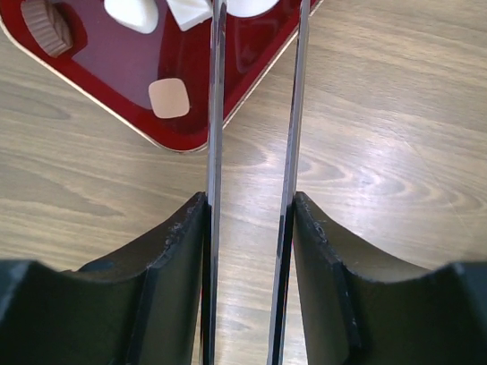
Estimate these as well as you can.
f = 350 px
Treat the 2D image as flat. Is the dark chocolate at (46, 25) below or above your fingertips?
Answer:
In the 2D image, the dark chocolate at (46, 25) is above the fingertips.
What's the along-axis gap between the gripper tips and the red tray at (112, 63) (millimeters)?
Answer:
Approximately 131 mm.
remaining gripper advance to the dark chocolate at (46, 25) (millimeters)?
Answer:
Close to 126 mm.
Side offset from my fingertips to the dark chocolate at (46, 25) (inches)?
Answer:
5.1 in to the left.
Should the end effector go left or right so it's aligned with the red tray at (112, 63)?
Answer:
Pretty sure it's left.
